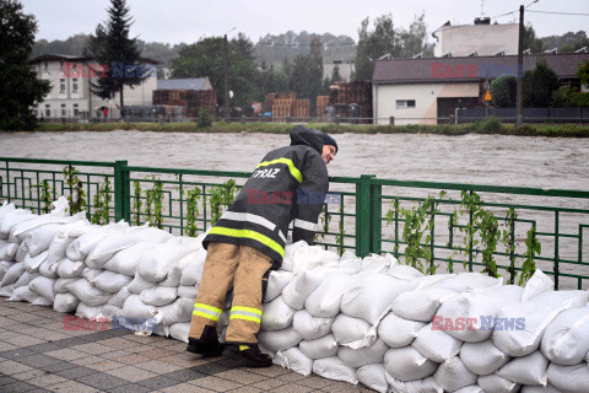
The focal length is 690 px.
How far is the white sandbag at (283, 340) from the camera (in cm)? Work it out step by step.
Edge pixels: (259, 343), (301, 338)
Real span: about 28.1 cm
Span in the image = sqrt((301 - 259)^2 + (343 - 338)^2) = 42 px
Depth = focal length * real span / span in the image = 690 * 28.1 / 42 = 461.6 cm
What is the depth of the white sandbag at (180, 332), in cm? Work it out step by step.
Edge pixels: (168, 332), (189, 332)
Real span: about 15.1 cm
Span in the image = 189 - 168 = 21 px
Depth = focal length * real span / span in the image = 690 * 15.1 / 21 = 496.1 cm
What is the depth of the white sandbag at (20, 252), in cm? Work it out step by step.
Edge pixels: (24, 244), (19, 262)
Real span: about 17.0 cm
Span in the image = sqrt((24 - 19)^2 + (262 - 244)^2) = 19 px
Depth = focal length * real span / span in the image = 690 * 17.0 / 19 = 617.4 cm
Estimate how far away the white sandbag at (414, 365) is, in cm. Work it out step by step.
Edge pixels: (383, 364), (437, 364)
Real span: about 30.5 cm
Span in the image = 437 - 383 = 54 px
Depth = focal length * real span / span in the image = 690 * 30.5 / 54 = 389.7 cm
